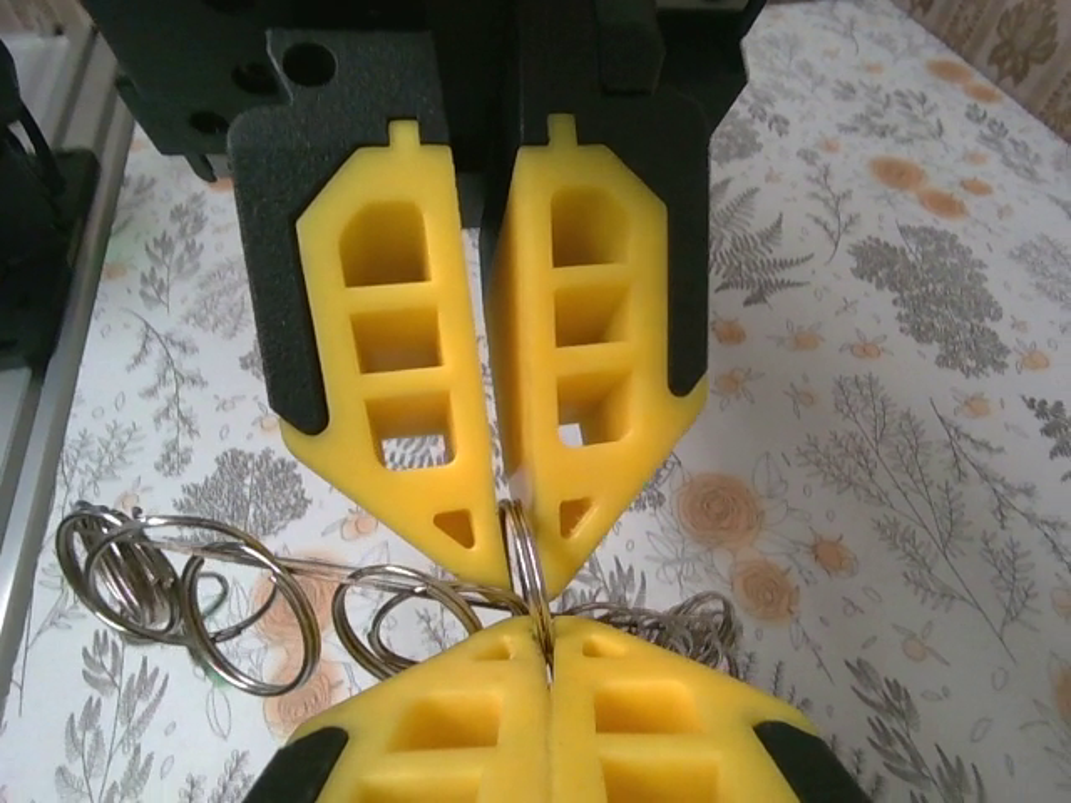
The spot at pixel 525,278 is 219 millimeters above the work surface.
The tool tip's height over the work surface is 185 millimeters.
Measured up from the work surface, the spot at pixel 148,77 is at 234 millimeters.
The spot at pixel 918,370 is 0 millimeters above the work surface.
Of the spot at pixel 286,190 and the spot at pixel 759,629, the spot at pixel 286,190 is higher.
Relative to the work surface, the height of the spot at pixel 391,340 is 213 millimeters.
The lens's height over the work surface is 281 millimeters.
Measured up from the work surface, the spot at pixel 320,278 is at 223 millimeters.
